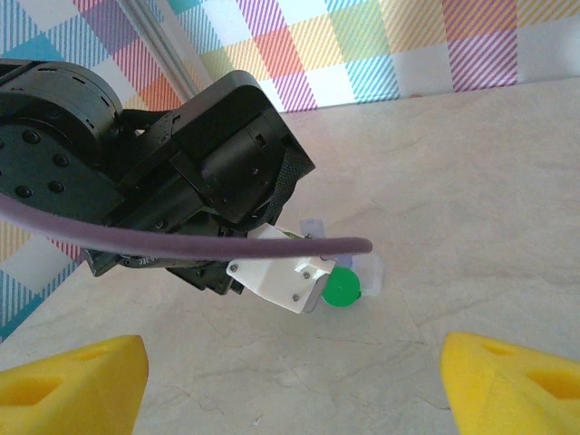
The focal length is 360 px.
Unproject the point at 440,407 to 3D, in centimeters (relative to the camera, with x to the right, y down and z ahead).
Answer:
(11.6, 14.1, 26.3)

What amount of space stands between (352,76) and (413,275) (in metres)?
0.429

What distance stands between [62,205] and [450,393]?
178mm

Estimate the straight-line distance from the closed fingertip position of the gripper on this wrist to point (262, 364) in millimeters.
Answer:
283

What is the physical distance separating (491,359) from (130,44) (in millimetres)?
906

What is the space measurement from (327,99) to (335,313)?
0.484 m

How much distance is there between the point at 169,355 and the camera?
413 millimetres

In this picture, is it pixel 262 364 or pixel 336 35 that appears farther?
pixel 336 35

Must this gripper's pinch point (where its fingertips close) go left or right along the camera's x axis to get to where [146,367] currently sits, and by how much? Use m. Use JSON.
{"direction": "left", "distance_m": 0.038}

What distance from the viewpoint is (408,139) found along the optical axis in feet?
1.722

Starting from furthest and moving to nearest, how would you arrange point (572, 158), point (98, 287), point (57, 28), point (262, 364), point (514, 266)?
point (57, 28)
point (98, 287)
point (572, 158)
point (262, 364)
point (514, 266)

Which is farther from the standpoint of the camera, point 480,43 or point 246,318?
point 480,43

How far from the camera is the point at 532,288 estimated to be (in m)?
0.298

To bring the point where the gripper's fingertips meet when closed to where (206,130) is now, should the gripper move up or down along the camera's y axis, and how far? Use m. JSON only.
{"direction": "up", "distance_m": 0.081}

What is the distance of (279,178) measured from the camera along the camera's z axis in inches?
8.04

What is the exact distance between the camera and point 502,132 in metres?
0.449

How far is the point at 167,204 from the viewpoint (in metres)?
0.192

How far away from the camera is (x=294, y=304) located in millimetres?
284

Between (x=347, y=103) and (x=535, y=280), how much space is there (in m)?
0.486

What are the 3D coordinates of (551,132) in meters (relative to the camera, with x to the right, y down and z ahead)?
(0.312, -0.101, 0.414)

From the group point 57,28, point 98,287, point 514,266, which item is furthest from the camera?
point 57,28

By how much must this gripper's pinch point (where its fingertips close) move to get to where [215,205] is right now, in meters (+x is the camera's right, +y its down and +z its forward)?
(-0.041, -0.043, 0.108)

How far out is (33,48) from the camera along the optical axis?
64.5cm

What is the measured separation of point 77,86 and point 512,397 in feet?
0.668

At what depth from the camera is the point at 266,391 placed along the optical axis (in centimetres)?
33.0

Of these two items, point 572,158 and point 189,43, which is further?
point 189,43

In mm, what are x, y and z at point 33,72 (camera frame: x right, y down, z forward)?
(-121, -70, 168)
